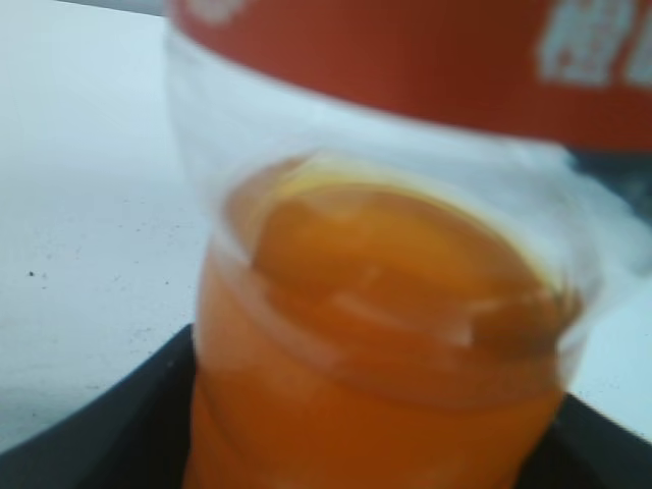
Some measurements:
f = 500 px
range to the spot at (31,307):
161 mm.
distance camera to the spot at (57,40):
357 mm.
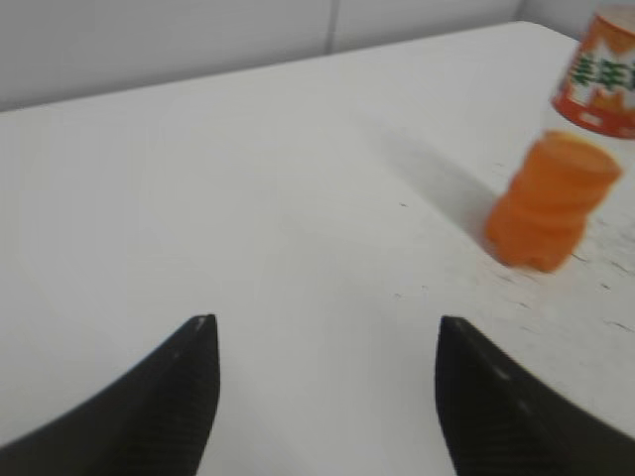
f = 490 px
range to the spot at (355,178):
393 mm.
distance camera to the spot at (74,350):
260 mm.
